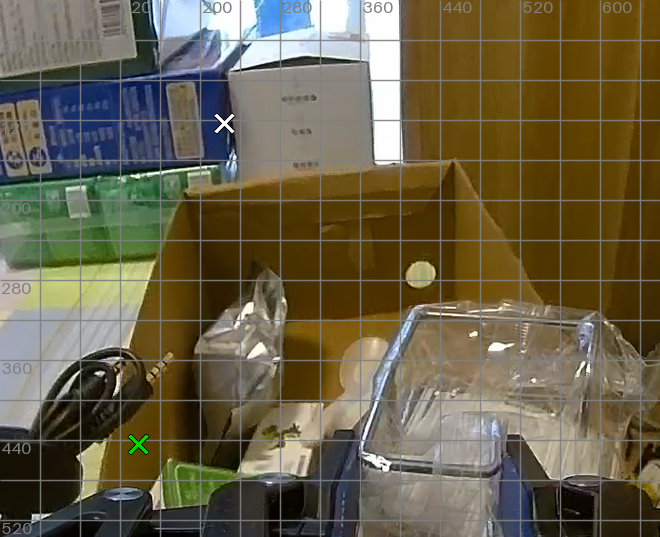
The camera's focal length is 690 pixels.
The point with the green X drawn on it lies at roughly 32.9 centimetres from the camera.
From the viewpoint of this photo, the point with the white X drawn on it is 63.6 centimetres away.
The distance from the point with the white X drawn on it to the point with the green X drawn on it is 37.7 centimetres.
